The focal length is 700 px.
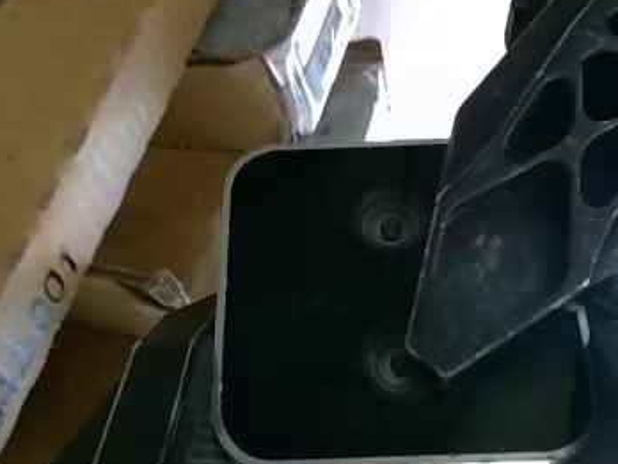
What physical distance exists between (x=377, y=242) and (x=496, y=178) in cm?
1.7

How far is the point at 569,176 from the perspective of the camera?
74 mm

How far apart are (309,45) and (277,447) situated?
8.2 cm

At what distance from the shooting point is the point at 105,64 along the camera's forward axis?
104 mm

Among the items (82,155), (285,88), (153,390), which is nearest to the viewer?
(153,390)

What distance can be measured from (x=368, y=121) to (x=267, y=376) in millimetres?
97

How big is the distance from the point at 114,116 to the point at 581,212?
2.59 inches

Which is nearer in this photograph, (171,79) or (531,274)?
(531,274)

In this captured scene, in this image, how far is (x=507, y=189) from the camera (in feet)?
0.25

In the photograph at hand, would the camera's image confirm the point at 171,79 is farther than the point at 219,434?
Yes

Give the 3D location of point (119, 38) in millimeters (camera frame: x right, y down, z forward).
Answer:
(-28, -29, 107)

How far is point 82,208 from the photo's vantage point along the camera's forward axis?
98 mm

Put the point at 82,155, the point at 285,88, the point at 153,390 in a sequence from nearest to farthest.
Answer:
the point at 153,390 < the point at 82,155 < the point at 285,88

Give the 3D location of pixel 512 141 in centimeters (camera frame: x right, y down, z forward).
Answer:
(2.3, -1.0, 8.0)

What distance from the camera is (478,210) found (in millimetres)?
77

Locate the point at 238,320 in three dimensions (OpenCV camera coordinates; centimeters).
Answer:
(-0.8, 1.1, 8.3)

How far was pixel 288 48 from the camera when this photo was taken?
0.12 m

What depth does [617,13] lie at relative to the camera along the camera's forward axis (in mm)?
81

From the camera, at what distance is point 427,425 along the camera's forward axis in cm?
7.6

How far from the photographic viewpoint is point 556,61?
8.2 centimetres

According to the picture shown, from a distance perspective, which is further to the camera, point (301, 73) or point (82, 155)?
point (301, 73)

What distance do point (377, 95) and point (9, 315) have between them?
109 millimetres
